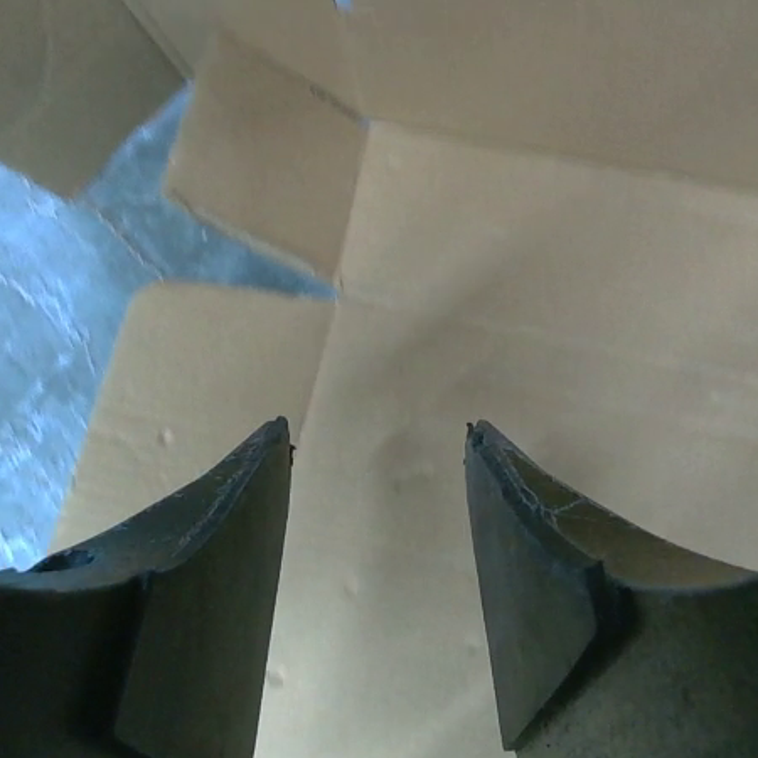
Prompt: How far across, left or right, is the box at column 603, row 196 from the jaws (m)?
Response: right by 0.071m

Prompt: What is the separation between the fingertips and the cardboard at column 19, row 56 (m)?
Response: 0.133m

Prompt: how far ahead of the gripper tips is the box at column 603, row 196 along its axis
(Unit: m)
Response: 0.089m

